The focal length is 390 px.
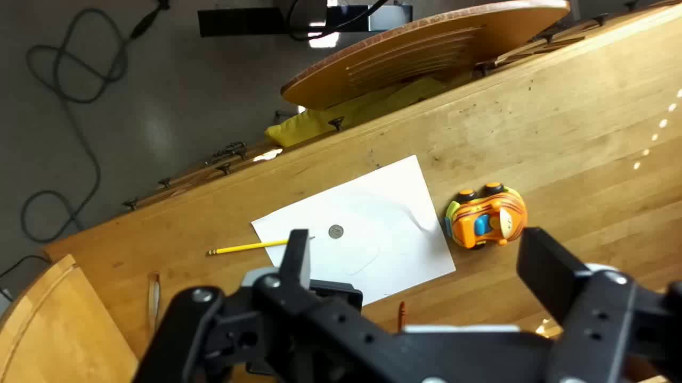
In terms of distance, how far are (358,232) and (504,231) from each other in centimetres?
21.9

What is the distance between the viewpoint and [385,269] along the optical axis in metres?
0.654

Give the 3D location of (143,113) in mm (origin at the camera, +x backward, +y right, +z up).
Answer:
(-1329, -683, 275)

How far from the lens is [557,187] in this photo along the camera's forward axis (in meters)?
0.627

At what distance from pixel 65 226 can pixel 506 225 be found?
1515 mm

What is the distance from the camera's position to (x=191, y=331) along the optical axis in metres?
0.092

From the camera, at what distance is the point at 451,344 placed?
3.60 inches

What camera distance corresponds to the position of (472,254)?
0.653 metres

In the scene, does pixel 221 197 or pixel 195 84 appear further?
pixel 195 84

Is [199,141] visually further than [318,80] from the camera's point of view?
Yes

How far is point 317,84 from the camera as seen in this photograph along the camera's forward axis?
571 mm

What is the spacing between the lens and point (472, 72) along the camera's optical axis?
2.229 feet

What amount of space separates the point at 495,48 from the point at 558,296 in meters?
0.582

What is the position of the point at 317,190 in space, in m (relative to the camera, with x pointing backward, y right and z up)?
(-0.616, -0.042, 0.005)

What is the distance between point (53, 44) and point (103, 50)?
0.154m

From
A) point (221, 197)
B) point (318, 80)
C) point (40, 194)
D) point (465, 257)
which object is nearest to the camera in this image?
point (318, 80)

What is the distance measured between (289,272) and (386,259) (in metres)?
0.539

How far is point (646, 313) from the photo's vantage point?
110mm

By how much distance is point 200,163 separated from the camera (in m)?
1.373

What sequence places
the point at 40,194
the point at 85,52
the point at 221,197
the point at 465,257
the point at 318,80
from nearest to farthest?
1. the point at 318,80
2. the point at 221,197
3. the point at 465,257
4. the point at 85,52
5. the point at 40,194

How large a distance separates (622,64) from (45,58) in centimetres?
156.2

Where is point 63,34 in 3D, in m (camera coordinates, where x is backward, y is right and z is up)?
(-1.251, -0.897, 0.511)

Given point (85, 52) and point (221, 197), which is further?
point (85, 52)
